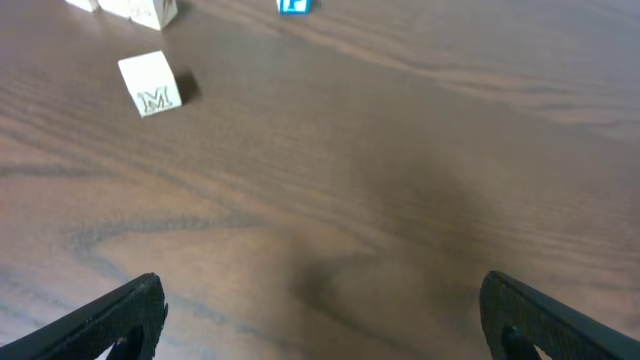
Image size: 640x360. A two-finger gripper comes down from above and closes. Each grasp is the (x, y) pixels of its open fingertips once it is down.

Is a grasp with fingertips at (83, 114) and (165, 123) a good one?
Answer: No

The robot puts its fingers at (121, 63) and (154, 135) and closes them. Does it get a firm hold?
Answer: Yes

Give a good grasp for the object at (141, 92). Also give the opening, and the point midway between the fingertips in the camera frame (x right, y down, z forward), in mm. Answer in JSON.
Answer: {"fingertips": [[117, 102], [189, 83]], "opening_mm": 53, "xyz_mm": [-122, -65, 244]}

